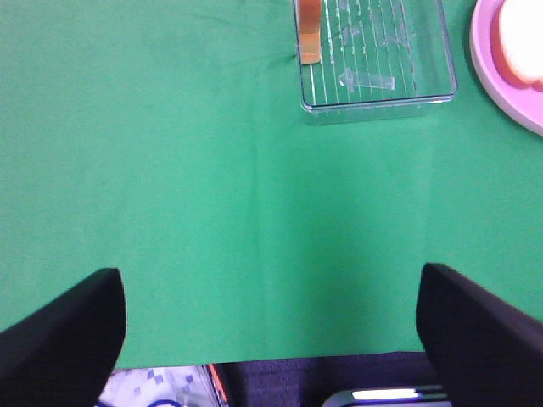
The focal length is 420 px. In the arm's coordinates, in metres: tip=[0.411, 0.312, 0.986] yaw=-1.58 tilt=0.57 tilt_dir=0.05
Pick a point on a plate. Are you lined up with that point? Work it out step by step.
Plate: pixel (521, 103)
Where the gripper would land: (273, 278)
Error right in the picture ≈ 0.229 m
Error up in the picture ≈ 0.163 m
Picture right, in the arm's axes = (cos(yaw), sin(yaw)) = (cos(-1.58), sin(-1.58)) = (-0.009, -1.000)
Picture up, in the arm's axes = (-sin(yaw), cos(yaw)) = (1.000, -0.009)
Move = error right × picture right + error up × picture up = 0.229 × (-0.009, -1.000) + 0.163 × (1.000, -0.009) = (0.161, -0.230) m
New position = tip + move = (0.411, 0.312) + (0.161, -0.230) = (0.572, 0.082) m
Distance to move = √(0.161² + (-0.230)²) = 0.281 m
Lined up (within 0.02 m)? 0.281 ≥ 0.02, so no
